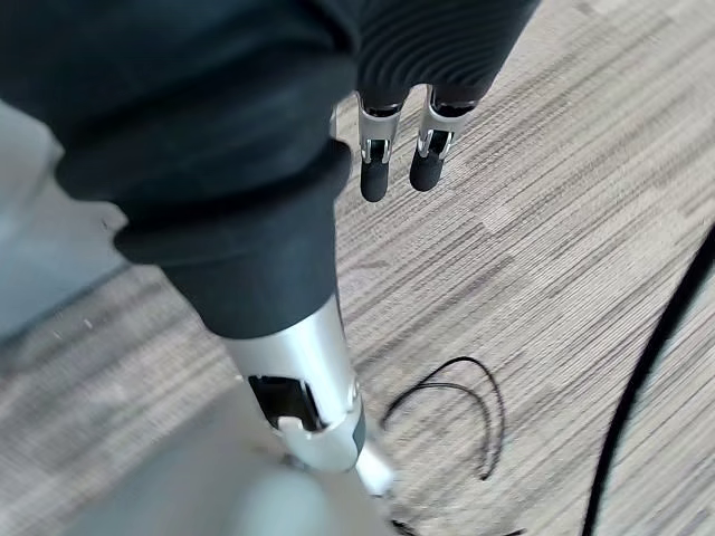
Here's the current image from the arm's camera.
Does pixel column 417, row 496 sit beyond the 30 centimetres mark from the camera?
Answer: yes
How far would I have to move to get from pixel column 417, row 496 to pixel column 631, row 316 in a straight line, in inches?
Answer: Around 18.7 inches, point to point.
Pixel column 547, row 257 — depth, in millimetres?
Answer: Approximately 626 millimetres.
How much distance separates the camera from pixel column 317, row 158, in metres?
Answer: The camera is 0.063 metres from pixel column 317, row 158.
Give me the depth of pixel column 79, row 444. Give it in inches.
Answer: 21.0 inches.
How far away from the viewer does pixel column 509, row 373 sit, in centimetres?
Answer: Looks like 58.4 centimetres.
